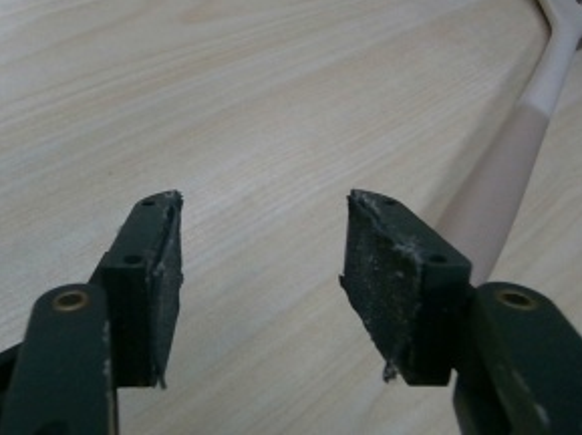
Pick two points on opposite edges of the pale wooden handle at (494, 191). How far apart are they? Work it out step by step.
True size ≈ 2.5 cm
Endpoints: (468, 178), (519, 203)
Size in pixels = √((519 − 468)² + (203 − 178)²) = 57 px
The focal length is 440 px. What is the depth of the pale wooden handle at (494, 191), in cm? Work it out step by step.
Depth = focal length × true size ÷ size in pixels = 440 × 2.5 ÷ 57 = 19.3 cm
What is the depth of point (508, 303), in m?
0.066
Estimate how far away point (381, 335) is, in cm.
8.5
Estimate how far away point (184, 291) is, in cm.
14.2
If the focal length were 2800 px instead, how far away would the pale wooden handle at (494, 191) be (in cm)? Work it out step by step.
Depth = focal length × true size ÷ size in pixels = 2800 × 2.5 ÷ 57 = 122.8 cm
